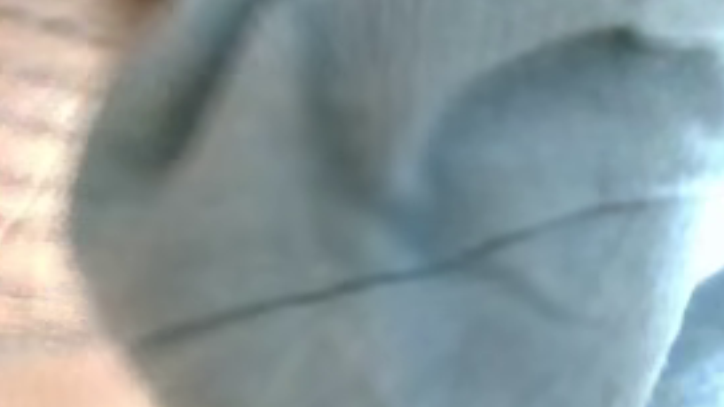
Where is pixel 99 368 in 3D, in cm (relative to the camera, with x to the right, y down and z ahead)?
(-4.0, 2.5, 13.4)

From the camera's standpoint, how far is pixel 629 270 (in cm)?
12.7

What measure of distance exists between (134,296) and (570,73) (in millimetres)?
70

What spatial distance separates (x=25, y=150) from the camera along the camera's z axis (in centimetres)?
12.1

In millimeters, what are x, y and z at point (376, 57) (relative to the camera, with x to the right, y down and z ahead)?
(2, -19, 117)

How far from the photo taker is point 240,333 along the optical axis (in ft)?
0.412

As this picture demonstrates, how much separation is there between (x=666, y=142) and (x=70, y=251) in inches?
3.43

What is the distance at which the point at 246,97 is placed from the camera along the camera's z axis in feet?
0.384

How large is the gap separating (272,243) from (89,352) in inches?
1.36

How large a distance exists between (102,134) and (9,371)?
0.135 feet

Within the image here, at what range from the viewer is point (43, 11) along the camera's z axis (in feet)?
0.375

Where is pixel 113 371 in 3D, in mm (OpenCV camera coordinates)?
(-38, 26, 134)

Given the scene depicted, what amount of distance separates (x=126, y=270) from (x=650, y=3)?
0.082m

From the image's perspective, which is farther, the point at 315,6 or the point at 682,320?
the point at 682,320

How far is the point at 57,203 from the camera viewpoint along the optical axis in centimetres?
12.3

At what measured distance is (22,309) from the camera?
0.129 m

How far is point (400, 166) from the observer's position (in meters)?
0.121

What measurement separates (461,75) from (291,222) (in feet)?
0.101

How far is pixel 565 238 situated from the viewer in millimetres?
125
